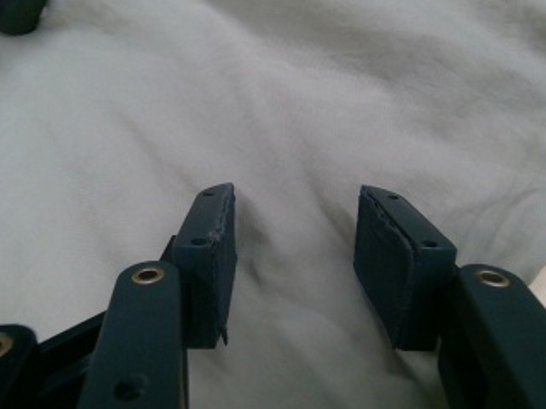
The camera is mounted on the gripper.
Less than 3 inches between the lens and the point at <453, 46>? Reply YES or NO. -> NO
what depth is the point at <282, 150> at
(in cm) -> 11.8 centimeters
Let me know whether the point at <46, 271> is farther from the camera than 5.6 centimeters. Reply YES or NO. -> YES
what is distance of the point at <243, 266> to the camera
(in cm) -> 10.3 centimeters
